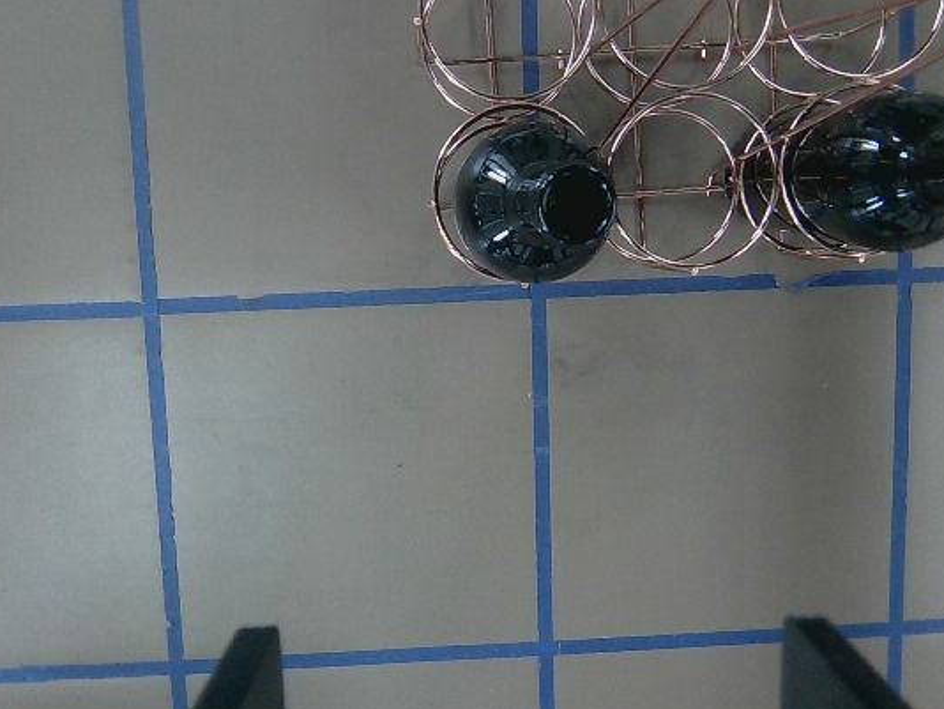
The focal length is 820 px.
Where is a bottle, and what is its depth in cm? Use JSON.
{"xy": [534, 195], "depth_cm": 27.0}
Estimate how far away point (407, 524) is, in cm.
53.4
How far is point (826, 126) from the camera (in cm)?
38.9
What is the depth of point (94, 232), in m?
0.507
